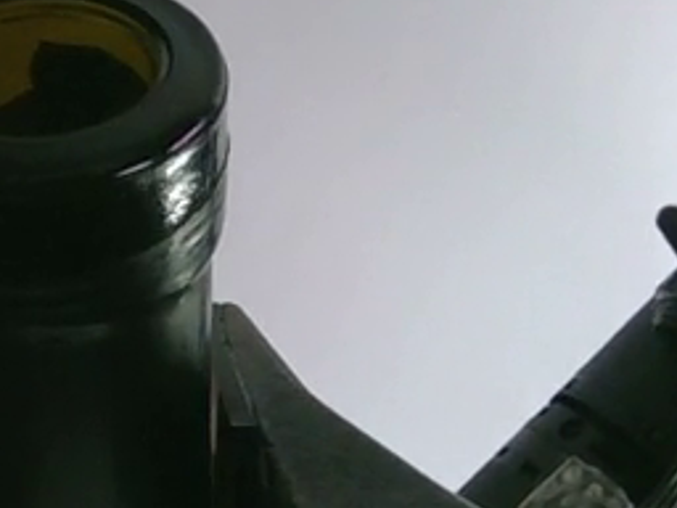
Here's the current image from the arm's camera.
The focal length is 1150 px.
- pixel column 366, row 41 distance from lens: 22.5 inches.
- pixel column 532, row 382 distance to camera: 29.0 inches.
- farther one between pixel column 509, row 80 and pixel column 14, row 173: Pixel column 509, row 80.
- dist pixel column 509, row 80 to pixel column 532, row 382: 8.9 inches.
